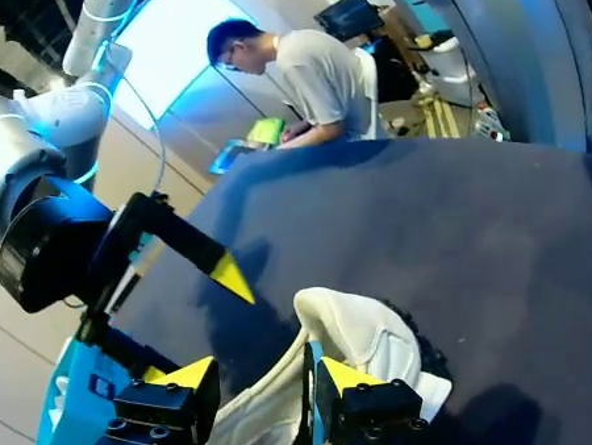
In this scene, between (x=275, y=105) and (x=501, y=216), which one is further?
(x=275, y=105)

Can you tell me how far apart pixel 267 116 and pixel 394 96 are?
1.180 meters

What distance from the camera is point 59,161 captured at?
0.166 m

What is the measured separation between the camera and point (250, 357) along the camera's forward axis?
11.71 inches

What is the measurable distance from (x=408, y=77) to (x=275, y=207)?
232.1 centimetres

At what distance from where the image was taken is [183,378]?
0.083m

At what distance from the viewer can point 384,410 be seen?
0.213 ft

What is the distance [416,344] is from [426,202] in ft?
0.615

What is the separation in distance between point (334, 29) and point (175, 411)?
2679 mm

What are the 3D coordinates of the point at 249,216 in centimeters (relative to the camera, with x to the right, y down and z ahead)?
(-9.6, -1.3, 56.8)

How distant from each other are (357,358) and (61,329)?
276.4 centimetres

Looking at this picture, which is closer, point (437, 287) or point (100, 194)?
point (437, 287)

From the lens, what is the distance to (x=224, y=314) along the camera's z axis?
1.283ft

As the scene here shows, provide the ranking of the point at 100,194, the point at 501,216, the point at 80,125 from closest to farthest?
the point at 501,216 < the point at 80,125 < the point at 100,194

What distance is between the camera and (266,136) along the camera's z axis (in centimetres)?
176.2

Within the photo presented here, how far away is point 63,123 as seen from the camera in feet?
0.695

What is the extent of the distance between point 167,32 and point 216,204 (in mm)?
1420

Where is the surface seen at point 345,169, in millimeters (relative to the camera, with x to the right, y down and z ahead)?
(80, -87, 443)

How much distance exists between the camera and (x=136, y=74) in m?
1.450

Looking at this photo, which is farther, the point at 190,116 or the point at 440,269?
the point at 190,116

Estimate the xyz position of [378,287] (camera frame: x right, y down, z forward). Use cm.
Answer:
(8.0, 6.1, 25.6)

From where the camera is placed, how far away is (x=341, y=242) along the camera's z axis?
1.098ft

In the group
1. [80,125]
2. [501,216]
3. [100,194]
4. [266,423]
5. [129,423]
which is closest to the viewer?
[129,423]
